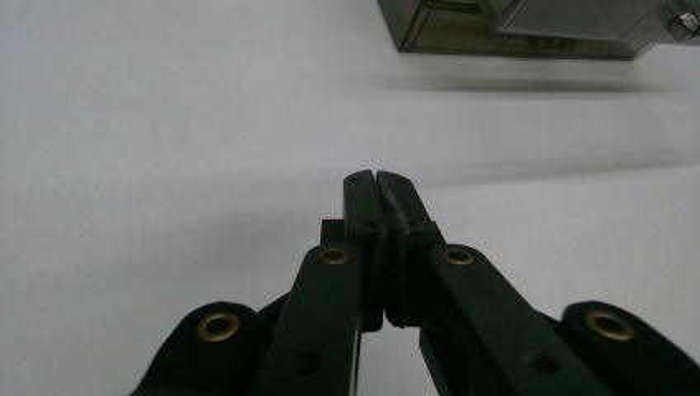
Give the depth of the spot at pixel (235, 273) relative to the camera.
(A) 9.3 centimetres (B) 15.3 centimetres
(B) 15.3 centimetres
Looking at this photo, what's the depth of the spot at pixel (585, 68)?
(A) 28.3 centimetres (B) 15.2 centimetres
(A) 28.3 centimetres
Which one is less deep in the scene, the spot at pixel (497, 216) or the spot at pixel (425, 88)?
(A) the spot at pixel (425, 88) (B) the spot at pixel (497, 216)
(B) the spot at pixel (497, 216)
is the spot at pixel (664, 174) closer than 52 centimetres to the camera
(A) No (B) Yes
(B) Yes
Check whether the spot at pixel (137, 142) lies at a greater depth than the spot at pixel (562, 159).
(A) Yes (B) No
(B) No
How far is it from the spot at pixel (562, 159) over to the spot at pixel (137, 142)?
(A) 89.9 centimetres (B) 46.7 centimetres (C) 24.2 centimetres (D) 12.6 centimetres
(C) 24.2 centimetres
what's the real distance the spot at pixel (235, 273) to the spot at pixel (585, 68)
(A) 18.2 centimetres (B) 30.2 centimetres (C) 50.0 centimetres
(B) 30.2 centimetres
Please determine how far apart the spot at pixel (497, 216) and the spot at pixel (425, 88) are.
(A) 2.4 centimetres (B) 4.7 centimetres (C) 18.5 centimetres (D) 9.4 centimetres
(D) 9.4 centimetres
